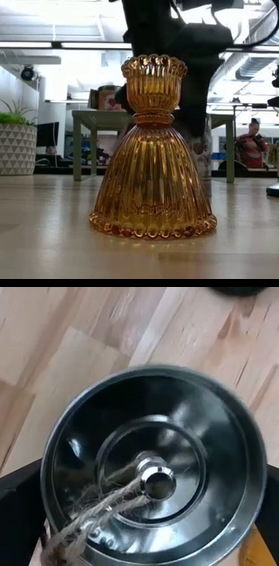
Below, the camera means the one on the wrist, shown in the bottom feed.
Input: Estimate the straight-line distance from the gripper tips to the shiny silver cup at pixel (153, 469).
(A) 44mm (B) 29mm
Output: (B)
